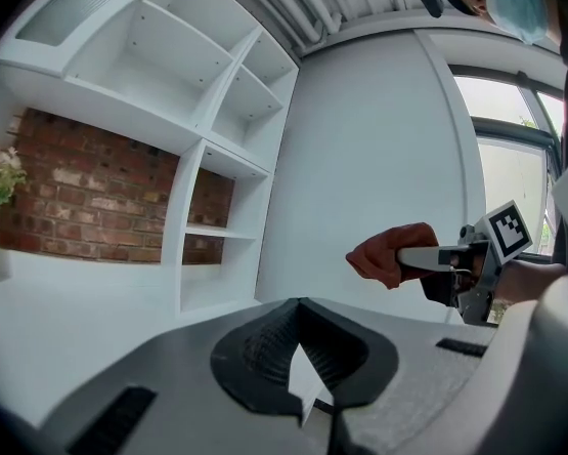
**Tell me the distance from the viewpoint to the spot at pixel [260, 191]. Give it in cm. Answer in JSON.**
{"value_cm": 60.0}

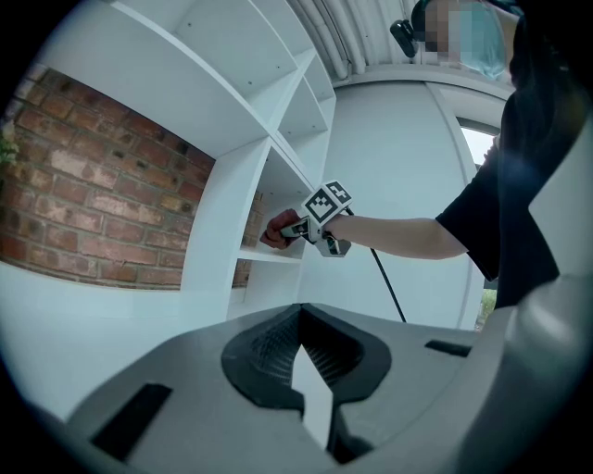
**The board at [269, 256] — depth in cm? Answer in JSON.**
{"value_cm": 33.1}

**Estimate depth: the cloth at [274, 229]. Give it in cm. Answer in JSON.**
{"value_cm": 39.2}

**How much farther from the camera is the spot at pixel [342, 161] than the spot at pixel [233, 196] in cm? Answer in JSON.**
{"value_cm": 58.1}

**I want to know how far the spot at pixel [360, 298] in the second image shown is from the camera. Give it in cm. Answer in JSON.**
{"value_cm": 63.7}

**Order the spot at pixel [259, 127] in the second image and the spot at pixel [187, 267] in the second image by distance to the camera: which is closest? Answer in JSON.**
{"value": "spot at pixel [259, 127] in the second image"}

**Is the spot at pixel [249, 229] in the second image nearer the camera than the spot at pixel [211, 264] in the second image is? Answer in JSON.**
{"value": false}

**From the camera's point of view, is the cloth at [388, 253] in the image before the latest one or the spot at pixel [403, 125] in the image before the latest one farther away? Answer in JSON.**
{"value": "spot at pixel [403, 125] in the image before the latest one"}

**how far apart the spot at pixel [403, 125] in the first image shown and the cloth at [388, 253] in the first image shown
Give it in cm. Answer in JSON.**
{"value_cm": 78.8}

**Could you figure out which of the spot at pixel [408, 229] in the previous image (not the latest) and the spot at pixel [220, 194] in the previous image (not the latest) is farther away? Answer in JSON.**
{"value": "spot at pixel [220, 194] in the previous image (not the latest)"}

